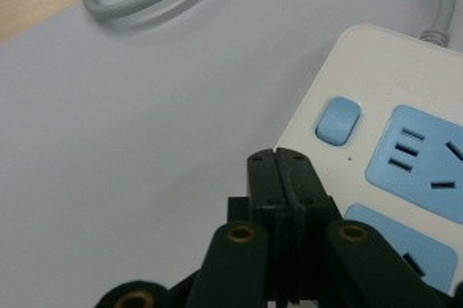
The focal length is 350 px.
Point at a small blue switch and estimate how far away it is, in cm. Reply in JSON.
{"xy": [341, 113], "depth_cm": 12.5}
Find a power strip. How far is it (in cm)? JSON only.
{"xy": [401, 126], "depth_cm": 12.3}
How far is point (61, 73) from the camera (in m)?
0.19
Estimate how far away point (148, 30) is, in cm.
19.5
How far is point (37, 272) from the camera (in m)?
0.14
